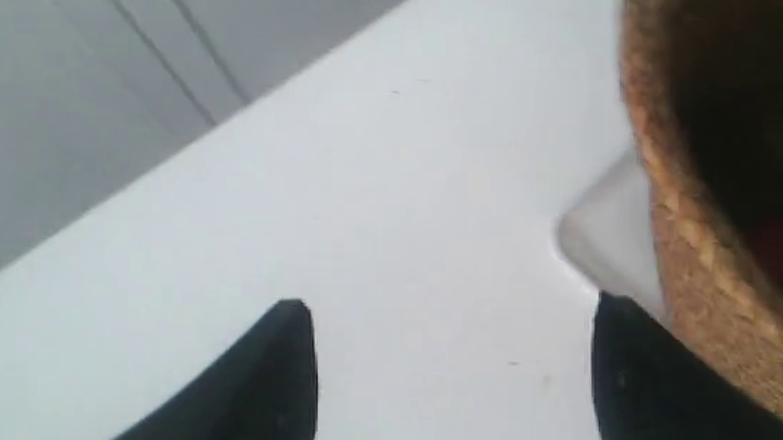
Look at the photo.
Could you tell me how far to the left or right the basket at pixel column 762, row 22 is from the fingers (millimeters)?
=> 167 millimeters right
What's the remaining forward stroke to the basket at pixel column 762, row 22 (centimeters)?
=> 27.4 centimeters
